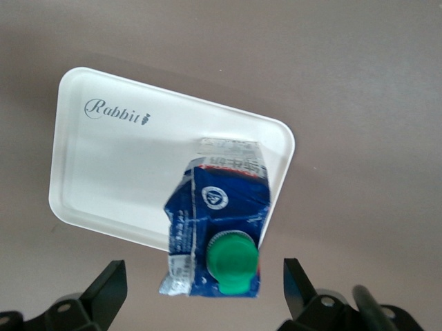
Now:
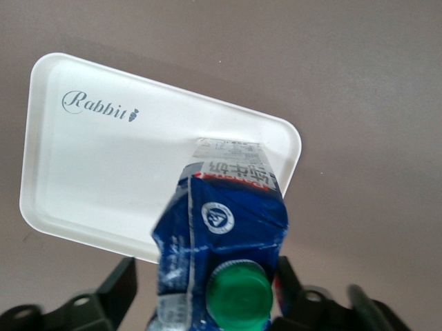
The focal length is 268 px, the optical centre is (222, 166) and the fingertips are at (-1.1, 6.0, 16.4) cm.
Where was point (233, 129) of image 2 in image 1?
[233, 130]
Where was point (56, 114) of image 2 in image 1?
[80, 120]
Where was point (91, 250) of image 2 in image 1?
[109, 239]
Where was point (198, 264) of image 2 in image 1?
[199, 231]
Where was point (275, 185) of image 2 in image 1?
[264, 174]
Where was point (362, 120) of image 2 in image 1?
[350, 119]
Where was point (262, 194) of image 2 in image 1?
[251, 180]
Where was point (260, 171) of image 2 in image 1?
[253, 164]
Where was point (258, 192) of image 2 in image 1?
[248, 179]
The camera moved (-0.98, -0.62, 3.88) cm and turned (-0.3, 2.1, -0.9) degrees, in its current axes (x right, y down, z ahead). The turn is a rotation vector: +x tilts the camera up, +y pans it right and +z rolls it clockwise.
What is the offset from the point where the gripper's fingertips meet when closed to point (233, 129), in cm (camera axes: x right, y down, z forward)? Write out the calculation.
Same point in image 1: (233, 130)
Lens distortion: small
Without the rotation = (233, 130) rotated by (0.3, -2.1, 0.9) degrees = (224, 129)
Shift in x = 224 - 233 = -9 px, too small to triangulate
Estimated depth: about 30.2 cm
Right of the camera = (x - centre x) * depth / focal length = (233 - 222) * 30.2 / 268 = 1.2 cm
Down from the camera = (y - centre y) * depth / focal length = (129 - 166) * 30.2 / 268 = -4.2 cm
From the fingertips = (right, down, depth) - fingertips = (1.2, -4.2, 30.2) - (-1.1, 6.0, 16.4) = (2.3, -10.2, 13.8) cm
Between the fingers? no
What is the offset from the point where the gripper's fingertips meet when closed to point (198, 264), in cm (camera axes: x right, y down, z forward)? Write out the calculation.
Same point in image 1: (199, 231)
Lens distortion: small
Without the rotation = (199, 231) rotated by (0.3, -2.1, 0.9) degrees = (188, 229)
Shift in y = 229 - 264 = -35 px
Pixels from centre = 229 - 166 = 63 px
Depth = (focal length * move down - pixels from centre * move ahead) / shift = (268 * (-0.62) - 63 * 3.88) / (-35) = (-166.16 - 244.44) / (-35) = -410.6 / (-35) = 11.7 cm
Right of the camera = (x - centre x) * depth / focal length = (198 - 222) * 11.7 / 268 = -1.0 cm
Down from the camera = (y - centre y) * depth / focal length = (264 - 166) * 11.7 / 268 = 4.3 cm
From the fingertips = (right, down, depth) - fingertips = (-1.0, 4.3, 11.7) - (-1.1, 6.0, 16.4) = (0.1, -1.7, -4.7) cm
Between the fingers? no
